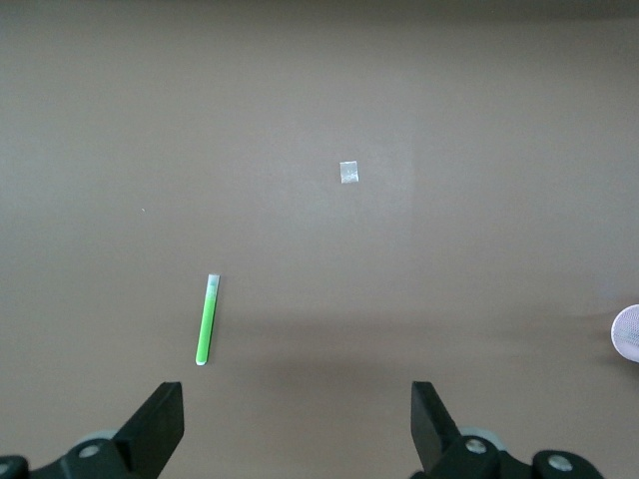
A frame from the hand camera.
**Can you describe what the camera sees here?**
Two black gripper fingers reach in from the bottom edge over a plain, greyish-brown surface. A slim two-tone stick that looks like a pen or marker lies on the left, and a small pale square sits near the upper middle. A round, whitish object is partly cut off at the right edge.

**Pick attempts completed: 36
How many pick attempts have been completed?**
36 pick attempts

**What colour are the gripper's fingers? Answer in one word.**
Black

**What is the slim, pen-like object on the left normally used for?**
Writing or marking

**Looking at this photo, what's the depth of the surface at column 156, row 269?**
Close to 56.1 cm.

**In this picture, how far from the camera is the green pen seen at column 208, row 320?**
It's about 55.2 cm away.

